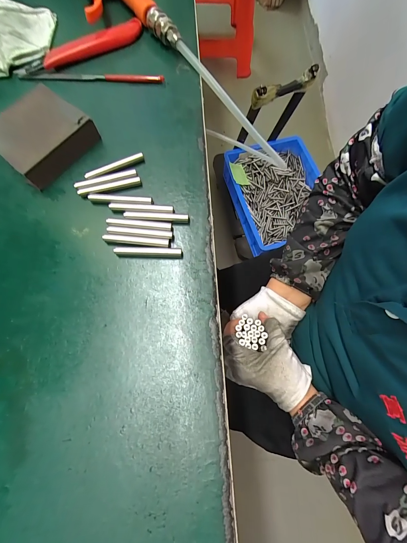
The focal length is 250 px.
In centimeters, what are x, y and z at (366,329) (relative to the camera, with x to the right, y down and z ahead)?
(13.0, 4.6, 19.8)

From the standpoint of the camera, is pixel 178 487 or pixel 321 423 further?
pixel 321 423

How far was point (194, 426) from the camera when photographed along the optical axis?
180 mm

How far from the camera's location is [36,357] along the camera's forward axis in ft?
0.633

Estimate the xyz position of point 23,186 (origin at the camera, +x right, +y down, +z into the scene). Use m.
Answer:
(-0.170, -0.080, 0.233)

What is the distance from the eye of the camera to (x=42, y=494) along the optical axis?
170 mm

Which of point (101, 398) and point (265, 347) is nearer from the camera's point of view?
point (101, 398)

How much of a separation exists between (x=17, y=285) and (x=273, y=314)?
0.279 m

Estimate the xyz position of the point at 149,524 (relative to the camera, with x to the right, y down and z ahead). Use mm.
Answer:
(-36, 169, 165)

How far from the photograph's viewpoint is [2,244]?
0.218 metres

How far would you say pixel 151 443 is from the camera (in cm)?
17.8

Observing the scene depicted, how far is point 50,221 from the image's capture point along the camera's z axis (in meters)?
0.226

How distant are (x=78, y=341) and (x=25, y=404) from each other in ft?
0.183

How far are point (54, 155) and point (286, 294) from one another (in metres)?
0.298

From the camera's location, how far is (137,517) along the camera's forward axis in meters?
0.167

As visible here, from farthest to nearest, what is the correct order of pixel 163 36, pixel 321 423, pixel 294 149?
pixel 294 149, pixel 163 36, pixel 321 423

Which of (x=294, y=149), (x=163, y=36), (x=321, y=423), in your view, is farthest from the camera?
(x=294, y=149)

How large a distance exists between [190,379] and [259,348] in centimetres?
13.5

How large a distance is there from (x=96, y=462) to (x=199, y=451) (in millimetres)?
74

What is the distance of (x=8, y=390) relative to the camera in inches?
7.33

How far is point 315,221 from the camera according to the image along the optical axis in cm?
30.4

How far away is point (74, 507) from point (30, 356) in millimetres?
109

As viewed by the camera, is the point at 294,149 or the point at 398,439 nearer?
the point at 398,439
